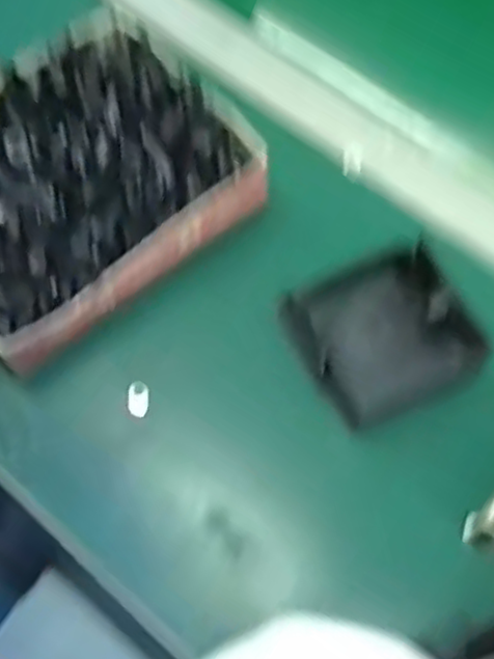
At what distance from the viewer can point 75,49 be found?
495 millimetres

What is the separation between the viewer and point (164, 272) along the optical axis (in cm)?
46.5

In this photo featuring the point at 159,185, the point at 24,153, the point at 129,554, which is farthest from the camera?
the point at 24,153

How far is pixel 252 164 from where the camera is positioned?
0.465 metres

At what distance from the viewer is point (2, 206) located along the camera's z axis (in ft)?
1.579

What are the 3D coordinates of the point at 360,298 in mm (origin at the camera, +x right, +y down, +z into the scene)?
(68, -18, 465)

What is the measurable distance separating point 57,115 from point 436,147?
1.155ft

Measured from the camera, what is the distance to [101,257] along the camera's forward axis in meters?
0.435

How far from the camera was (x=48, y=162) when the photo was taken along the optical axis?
49.3cm

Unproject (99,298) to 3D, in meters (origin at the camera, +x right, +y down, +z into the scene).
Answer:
(-0.085, -0.018, 0.433)

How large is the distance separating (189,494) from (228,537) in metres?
0.033

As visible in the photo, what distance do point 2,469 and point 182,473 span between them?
10.6 cm

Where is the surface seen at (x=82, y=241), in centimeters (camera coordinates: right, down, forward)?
(-9.7, -5.1, 44.3)

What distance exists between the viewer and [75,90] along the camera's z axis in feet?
1.585

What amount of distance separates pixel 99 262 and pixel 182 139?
0.296 ft

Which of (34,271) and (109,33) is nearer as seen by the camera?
(34,271)

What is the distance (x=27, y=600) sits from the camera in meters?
0.562

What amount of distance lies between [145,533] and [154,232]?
0.560ft

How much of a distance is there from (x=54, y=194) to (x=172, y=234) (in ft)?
0.289

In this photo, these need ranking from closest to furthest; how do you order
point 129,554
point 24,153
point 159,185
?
point 129,554, point 159,185, point 24,153

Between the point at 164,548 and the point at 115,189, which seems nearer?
the point at 164,548

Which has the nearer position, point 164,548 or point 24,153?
point 164,548

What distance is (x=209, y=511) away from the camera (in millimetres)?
417
